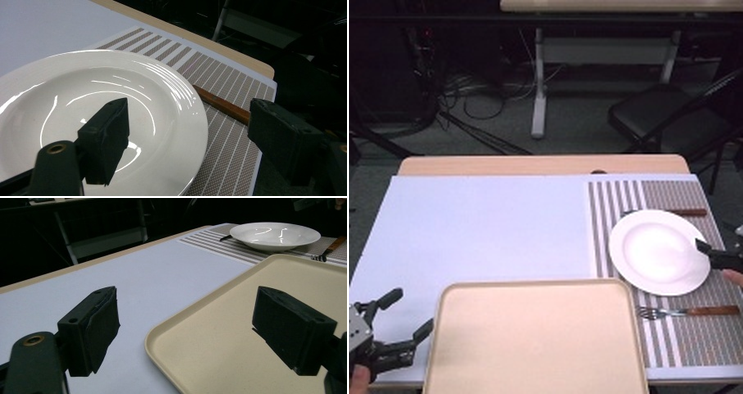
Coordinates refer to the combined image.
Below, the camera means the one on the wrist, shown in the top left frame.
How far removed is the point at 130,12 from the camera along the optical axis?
18.28 inches

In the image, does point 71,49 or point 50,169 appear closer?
point 50,169

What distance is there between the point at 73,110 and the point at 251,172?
204 mm

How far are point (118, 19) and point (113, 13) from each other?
3.5 cm

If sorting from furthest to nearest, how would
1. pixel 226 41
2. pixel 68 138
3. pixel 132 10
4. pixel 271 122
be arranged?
pixel 226 41 → pixel 132 10 → pixel 68 138 → pixel 271 122

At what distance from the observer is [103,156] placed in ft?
0.22

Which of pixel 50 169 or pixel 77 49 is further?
pixel 77 49

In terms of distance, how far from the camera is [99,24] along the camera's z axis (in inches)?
14.29

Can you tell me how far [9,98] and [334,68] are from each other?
150.1cm

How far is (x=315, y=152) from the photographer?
0.214 feet

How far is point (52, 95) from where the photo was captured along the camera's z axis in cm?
19.3

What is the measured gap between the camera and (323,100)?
0.72m

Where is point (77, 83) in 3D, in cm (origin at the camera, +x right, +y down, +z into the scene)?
(-11.4, -1.7, 21.1)

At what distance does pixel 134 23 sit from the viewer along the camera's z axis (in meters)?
0.39

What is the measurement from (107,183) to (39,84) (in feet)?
0.56

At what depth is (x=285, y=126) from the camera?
0.07 m

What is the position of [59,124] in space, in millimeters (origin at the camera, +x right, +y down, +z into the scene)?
(-116, 27, 180)
